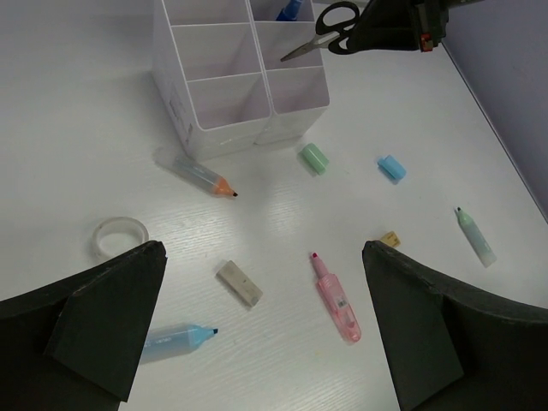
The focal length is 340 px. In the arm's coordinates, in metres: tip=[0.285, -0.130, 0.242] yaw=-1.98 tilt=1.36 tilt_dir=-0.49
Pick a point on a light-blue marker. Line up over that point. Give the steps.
Light-blue marker: at (175, 340)
Going straight down, the gripper lands at: (189, 318)
Gap right in the image ≈ -0.012 m
Gap up in the image ≈ -0.023 m
Image right, in the arm's axes = (cos(yaw), sin(yaw)) = (cos(-1.98), sin(-1.98)) = (-0.398, -0.917)
Image up, in the arm's axes = (-sin(yaw), cos(yaw)) = (0.917, -0.398)
Move = gap right × image right + gap up × image up = -0.012 × (-0.398, -0.917) + (-0.023) × (0.917, -0.398) = (-0.016, 0.020) m
Target = tip + move = (0.285, -0.130) + (-0.016, 0.020) = (0.269, -0.110) m
Length of the move = √((-0.016)² + 0.020²) = 0.026 m
Already lined up (within 0.02 m)? 0.026 ≥ 0.02, so no
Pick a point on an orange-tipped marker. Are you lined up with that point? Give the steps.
Orange-tipped marker: at (204, 175)
Going straight down, the gripper lands at: (189, 318)
Gap right in the image ≈ -0.003 m
Gap up in the image ≈ 0.159 m
Image right, in the arm's axes = (cos(yaw), sin(yaw)) = (cos(-1.98), sin(-1.98)) = (-0.398, -0.917)
Image up, in the arm's axes = (-sin(yaw), cos(yaw)) = (0.917, -0.398)
Move = gap right × image right + gap up × image up = -0.003 × (-0.398, -0.917) + 0.159 × (0.917, -0.398) = (0.147, -0.061) m
Target = tip + move = (0.285, -0.130) + (0.147, -0.061) = (0.432, -0.191) m
Length of the move = √(0.147² + (-0.061)²) = 0.159 m
Lined up (within 0.02 m)? 0.159 ≥ 0.02, so no
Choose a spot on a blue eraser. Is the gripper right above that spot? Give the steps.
Blue eraser: at (391, 168)
Going straight down, the gripper lands at: (189, 318)
Gap right in the image ≈ 0.282 m
Gap up in the image ≈ 0.237 m
Image right, in the arm's axes = (cos(yaw), sin(yaw)) = (cos(-1.98), sin(-1.98)) = (-0.398, -0.917)
Image up, in the arm's axes = (-sin(yaw), cos(yaw)) = (0.917, -0.398)
Move = gap right × image right + gap up × image up = 0.282 × (-0.398, -0.917) + 0.237 × (0.917, -0.398) = (0.105, -0.353) m
Target = tip + move = (0.285, -0.130) + (0.105, -0.353) = (0.390, -0.483) m
Length of the move = √(0.105² + (-0.353)²) = 0.368 m
Lined up (within 0.02 m)? 0.368 ≥ 0.02, so no
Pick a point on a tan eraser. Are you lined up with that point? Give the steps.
Tan eraser: at (238, 283)
Going straight down, the gripper lands at: (189, 318)
Gap right in the image ≈ 0.048 m
Gap up in the image ≈ 0.038 m
Image right, in the arm's axes = (cos(yaw), sin(yaw)) = (cos(-1.98), sin(-1.98)) = (-0.398, -0.917)
Image up, in the arm's axes = (-sin(yaw), cos(yaw)) = (0.917, -0.398)
Move = gap right × image right + gap up × image up = 0.048 × (-0.398, -0.917) + 0.038 × (0.917, -0.398) = (0.016, -0.059) m
Target = tip + move = (0.285, -0.130) + (0.016, -0.059) = (0.301, -0.189) m
Length of the move = √(0.016² + (-0.059)²) = 0.061 m
Lined up (within 0.02 m)? 0.061 ≥ 0.02, so no
